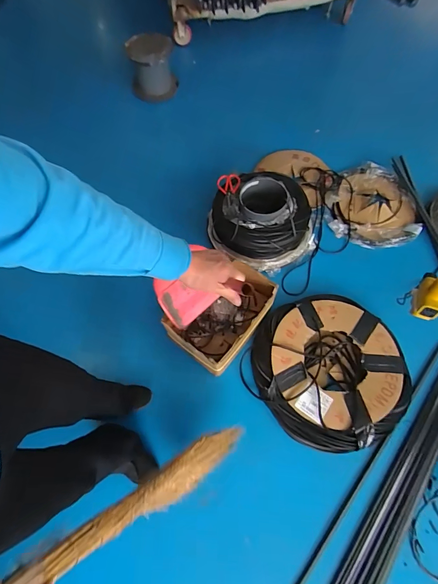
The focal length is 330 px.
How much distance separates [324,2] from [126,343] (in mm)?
2298

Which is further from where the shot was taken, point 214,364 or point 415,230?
point 415,230

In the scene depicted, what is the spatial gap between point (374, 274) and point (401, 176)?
0.545 meters

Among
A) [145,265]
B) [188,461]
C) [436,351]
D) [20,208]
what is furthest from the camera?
[436,351]

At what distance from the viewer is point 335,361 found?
1.233 meters

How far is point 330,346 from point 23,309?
1142 mm

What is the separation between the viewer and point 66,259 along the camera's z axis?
397 millimetres

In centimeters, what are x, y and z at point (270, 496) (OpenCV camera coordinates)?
(17.0, 67.2, 107.4)

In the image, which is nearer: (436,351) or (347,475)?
(347,475)

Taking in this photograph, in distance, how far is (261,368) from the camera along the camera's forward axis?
118.9 centimetres

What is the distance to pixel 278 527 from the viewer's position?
40.86 inches

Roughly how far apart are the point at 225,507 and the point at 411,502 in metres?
0.597

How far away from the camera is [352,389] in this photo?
1.147 meters

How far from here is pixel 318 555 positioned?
1006mm

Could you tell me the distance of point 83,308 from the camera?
1.228m

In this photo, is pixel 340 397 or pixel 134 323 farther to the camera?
pixel 134 323

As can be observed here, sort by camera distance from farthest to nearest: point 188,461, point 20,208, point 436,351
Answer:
point 436,351 > point 188,461 > point 20,208

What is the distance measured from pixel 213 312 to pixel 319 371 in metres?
0.446

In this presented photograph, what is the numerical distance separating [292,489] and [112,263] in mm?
1025

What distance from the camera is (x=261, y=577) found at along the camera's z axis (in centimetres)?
98.5

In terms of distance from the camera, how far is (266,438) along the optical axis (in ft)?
3.713

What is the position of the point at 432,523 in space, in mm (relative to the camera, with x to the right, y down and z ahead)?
(669, 724, 1022)

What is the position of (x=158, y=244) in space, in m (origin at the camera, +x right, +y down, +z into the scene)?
(-0.085, -0.067, 0.459)
